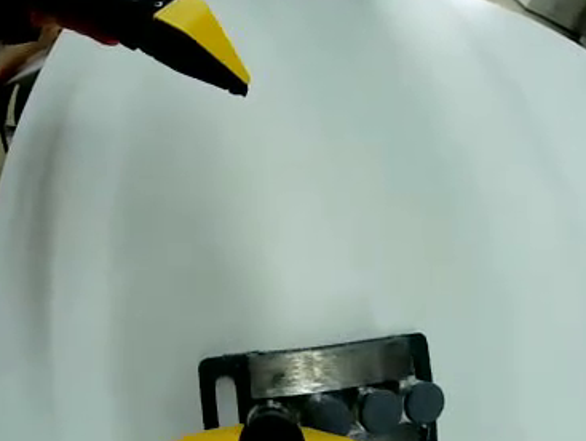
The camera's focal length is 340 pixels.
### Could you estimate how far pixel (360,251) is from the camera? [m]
I'd estimate 0.218 meters.

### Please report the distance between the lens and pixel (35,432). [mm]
Looks like 143 millimeters.

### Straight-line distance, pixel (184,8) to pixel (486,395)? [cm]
I get 27.7 centimeters.

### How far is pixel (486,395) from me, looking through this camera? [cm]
Roughly 18.5 centimeters from the viewpoint.

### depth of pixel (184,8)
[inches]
4.3 inches.

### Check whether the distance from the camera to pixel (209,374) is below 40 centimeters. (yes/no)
Yes.

